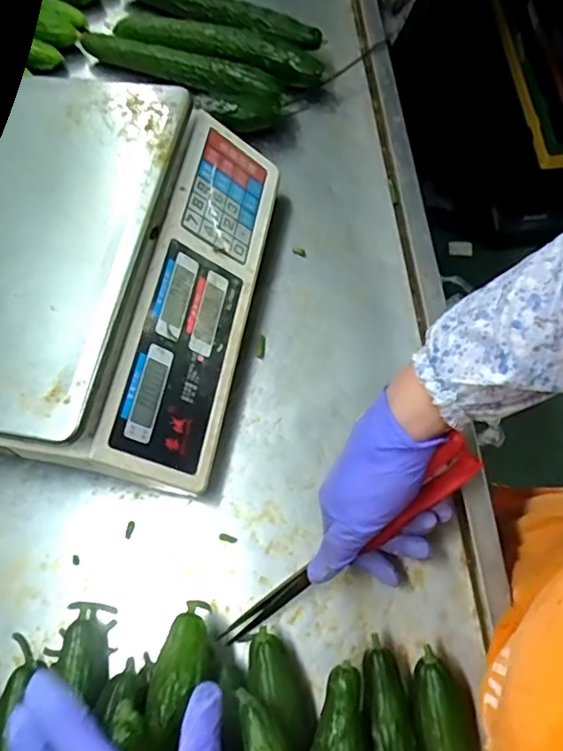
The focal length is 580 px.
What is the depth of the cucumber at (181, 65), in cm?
65.0
